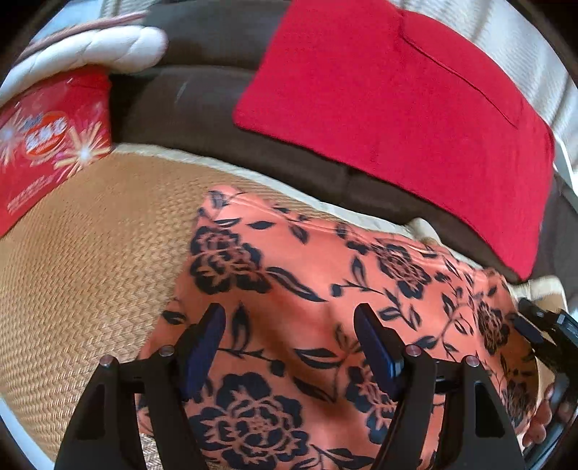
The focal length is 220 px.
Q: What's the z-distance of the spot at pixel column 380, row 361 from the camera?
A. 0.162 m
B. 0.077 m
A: B.
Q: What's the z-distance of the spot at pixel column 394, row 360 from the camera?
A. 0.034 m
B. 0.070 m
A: B.
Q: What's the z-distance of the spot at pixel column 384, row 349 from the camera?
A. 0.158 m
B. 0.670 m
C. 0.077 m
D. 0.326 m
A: C.
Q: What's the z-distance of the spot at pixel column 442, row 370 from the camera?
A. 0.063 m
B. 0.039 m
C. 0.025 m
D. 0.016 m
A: A.
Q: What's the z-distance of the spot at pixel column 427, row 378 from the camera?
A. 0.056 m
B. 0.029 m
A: A.
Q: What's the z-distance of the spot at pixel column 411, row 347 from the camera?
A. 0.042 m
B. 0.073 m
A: B.
